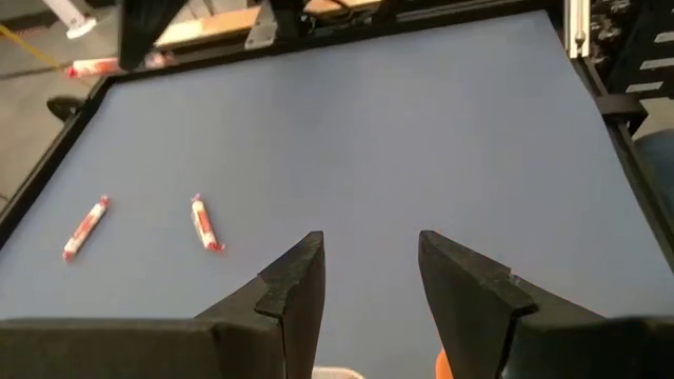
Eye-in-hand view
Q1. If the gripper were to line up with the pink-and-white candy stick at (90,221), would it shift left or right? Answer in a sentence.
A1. Horizontally, the pink-and-white candy stick at (90,221) is offset from the gripper to the left.

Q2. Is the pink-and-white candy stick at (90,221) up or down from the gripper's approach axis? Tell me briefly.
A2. The gripper should go down.

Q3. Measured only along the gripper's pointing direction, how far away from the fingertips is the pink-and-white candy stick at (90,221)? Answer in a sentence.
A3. Along the tool axis, the pink-and-white candy stick at (90,221) sits beyond the tool tip by 29 cm.

